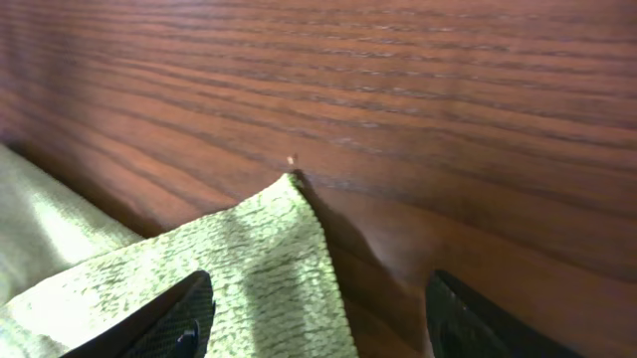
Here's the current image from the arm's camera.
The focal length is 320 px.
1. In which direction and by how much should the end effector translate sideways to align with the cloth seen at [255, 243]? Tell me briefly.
Roughly 24 mm to the left.
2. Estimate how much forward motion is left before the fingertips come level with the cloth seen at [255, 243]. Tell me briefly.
33 mm.
